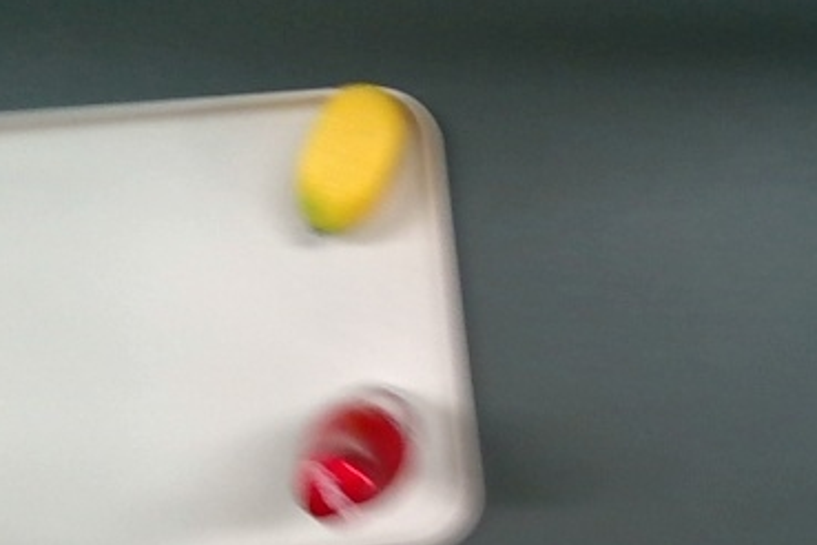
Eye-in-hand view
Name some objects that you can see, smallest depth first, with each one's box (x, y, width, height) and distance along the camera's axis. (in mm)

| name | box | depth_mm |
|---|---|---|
| red can | [297, 390, 115, 131] | 424 |
| yellow mango | [297, 84, 113, 149] | 439 |

